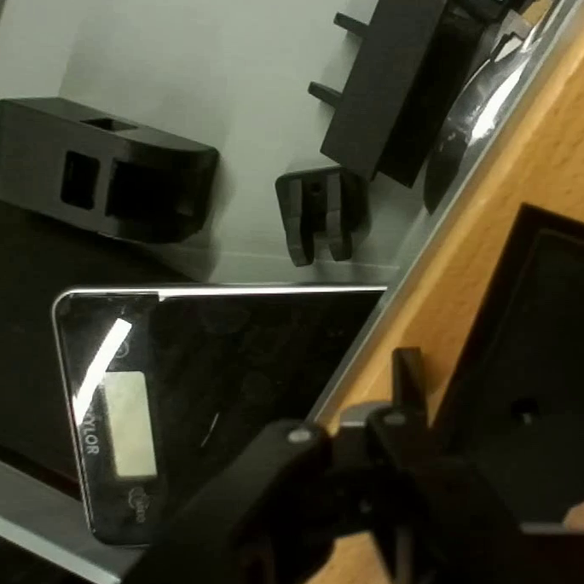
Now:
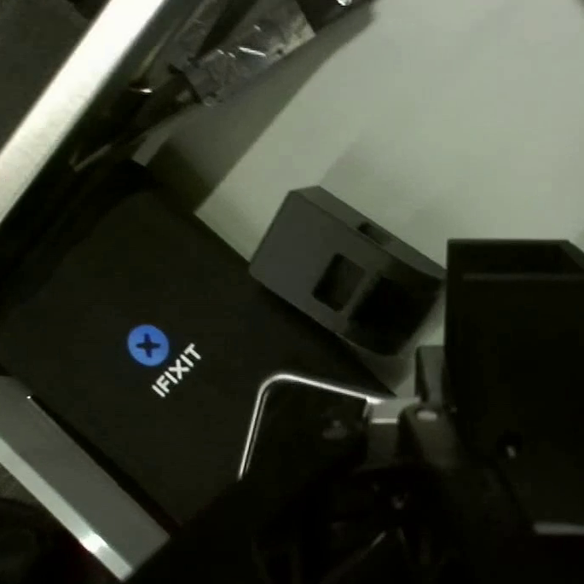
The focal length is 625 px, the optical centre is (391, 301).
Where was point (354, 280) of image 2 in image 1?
[95, 173]
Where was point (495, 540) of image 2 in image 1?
on the gripper
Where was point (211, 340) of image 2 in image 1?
[0, 280]
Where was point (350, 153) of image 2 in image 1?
[77, 54]
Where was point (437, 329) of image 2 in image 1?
[225, 210]
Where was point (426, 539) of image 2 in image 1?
on the gripper
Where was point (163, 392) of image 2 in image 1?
out of view
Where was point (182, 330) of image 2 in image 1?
out of view
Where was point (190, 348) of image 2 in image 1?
out of view
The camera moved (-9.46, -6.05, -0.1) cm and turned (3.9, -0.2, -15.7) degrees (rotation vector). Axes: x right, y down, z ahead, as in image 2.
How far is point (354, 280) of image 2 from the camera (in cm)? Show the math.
In image 1: (95, 173)
Lens distortion: small
Without the rotation = (95, 173) rotated by (-3.9, 0.2, 15.7) degrees = (141, 143)
Disparity in x = 141 - 354 = -213 px
Pixels from centre = 141 - 391 = -250 px
Depth = (focal length * move right - pixels from centre * move ahead) / disparity = (625 * (-9.46) - (-250) * (-0.1)) / (-213) = (-5912.5 - 25) / (-213) = -5937.5 / (-213) = 27.9 cm
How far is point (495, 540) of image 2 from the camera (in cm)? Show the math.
In image 1: it moves with the camera, so can't triangulate
Estimated depth ~ 8.4 cm
